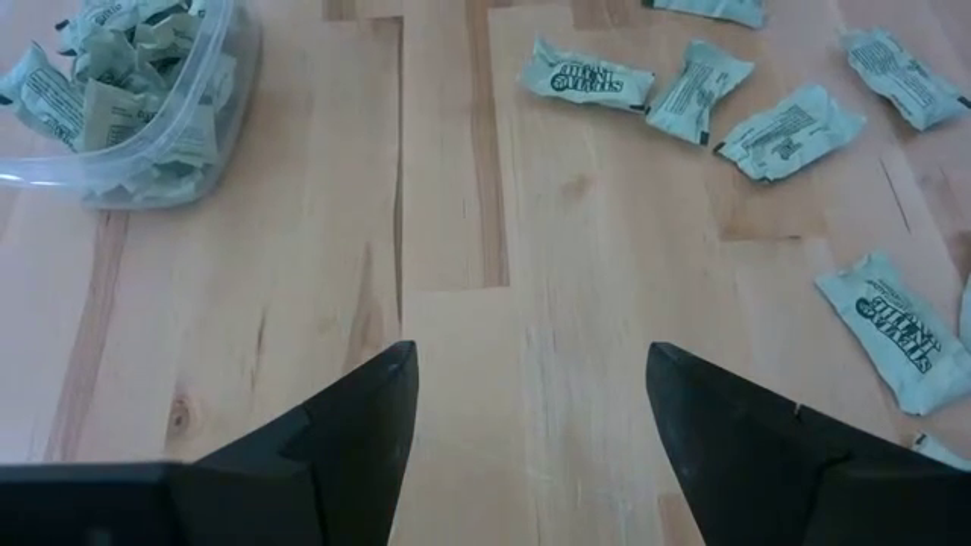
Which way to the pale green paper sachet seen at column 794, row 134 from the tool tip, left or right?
Right, no doubt.
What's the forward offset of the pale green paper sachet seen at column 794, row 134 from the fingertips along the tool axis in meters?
0.126 m ahead.
